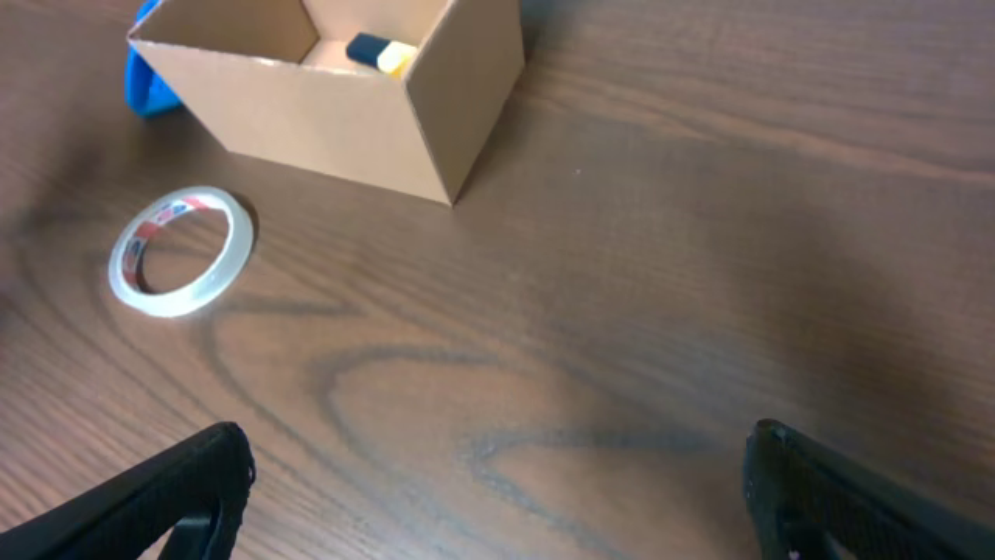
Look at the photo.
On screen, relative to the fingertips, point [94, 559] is lower.
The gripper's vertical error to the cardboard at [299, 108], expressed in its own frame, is 4 cm up.
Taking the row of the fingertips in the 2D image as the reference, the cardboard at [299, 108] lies above it.
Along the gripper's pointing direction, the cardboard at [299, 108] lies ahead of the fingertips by 23 cm.
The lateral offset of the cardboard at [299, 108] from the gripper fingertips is 11 cm left.
